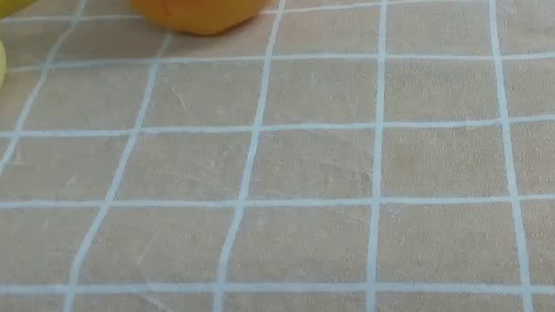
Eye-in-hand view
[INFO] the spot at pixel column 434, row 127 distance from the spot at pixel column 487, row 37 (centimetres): 6
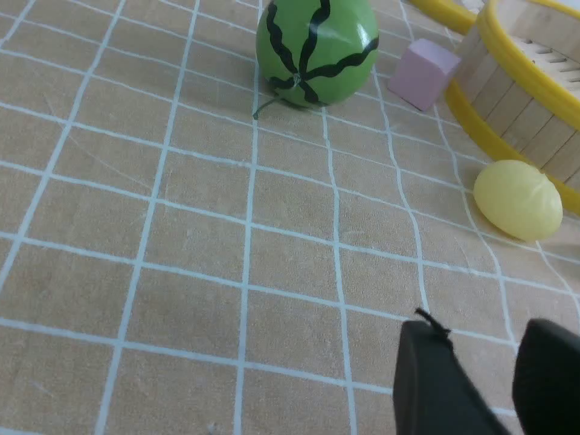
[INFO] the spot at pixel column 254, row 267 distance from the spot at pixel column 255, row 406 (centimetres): 7
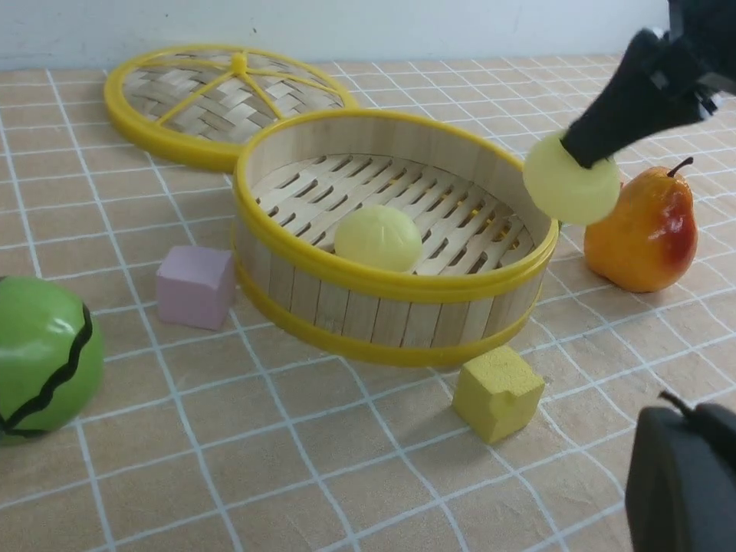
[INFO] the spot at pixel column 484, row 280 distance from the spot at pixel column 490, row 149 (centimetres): 17
